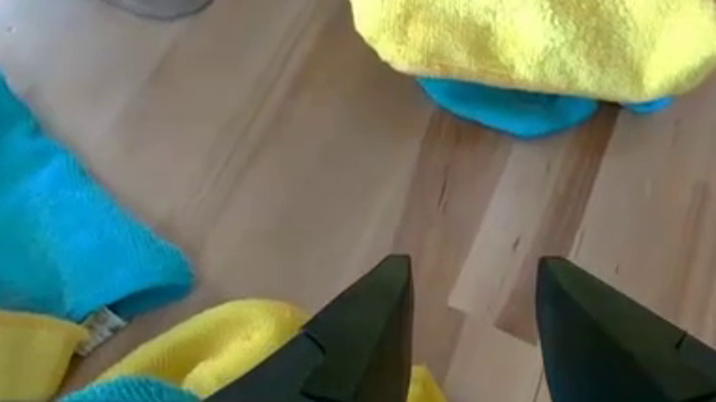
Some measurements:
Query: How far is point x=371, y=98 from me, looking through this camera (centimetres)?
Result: 30.7
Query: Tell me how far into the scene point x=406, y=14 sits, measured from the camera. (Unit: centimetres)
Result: 26.5
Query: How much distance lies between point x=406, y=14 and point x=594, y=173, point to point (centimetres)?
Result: 12.2
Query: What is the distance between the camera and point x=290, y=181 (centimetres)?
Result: 29.1
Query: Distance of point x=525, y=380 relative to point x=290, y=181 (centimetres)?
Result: 13.9
